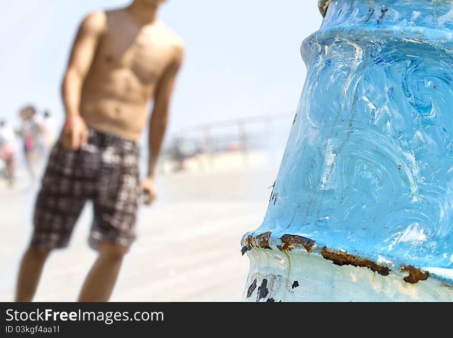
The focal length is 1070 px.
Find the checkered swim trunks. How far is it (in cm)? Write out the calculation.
Pixel: (85, 184)
Endpoints: (39, 248), (134, 142)
Apparent span = sqrt((134 - 39)^2 + (248 - 142)^2) = 142 px
Actual span: about 60.0 cm
Distance from the camera = focal length * actual span / apparent span = 1070 * 60.0 / 142 = 452.1 cm
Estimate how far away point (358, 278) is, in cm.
257.2
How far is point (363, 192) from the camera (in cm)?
260.8
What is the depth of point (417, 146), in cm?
260.7
